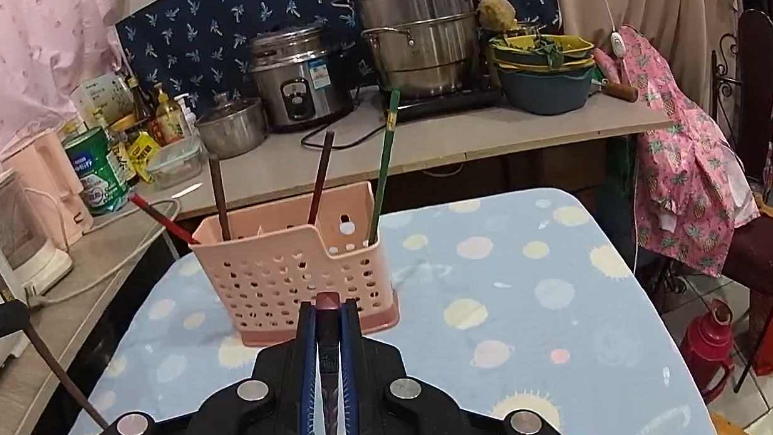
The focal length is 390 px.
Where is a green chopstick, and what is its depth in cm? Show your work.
Pixel: (394, 96)
Edges: (372, 244), (395, 89)
Apparent span = sqrt((395 - 372)^2 + (244 - 89)^2) = 157 px
Actual span ≈ 15.0 cm
Distance = focal length * actual span / apparent span = 390 * 15.0 / 157 = 37.3 cm
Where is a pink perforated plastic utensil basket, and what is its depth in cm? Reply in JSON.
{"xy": [276, 262], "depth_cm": 36.1}
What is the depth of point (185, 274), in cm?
60.8
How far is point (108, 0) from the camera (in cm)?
99.5
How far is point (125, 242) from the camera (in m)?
0.630
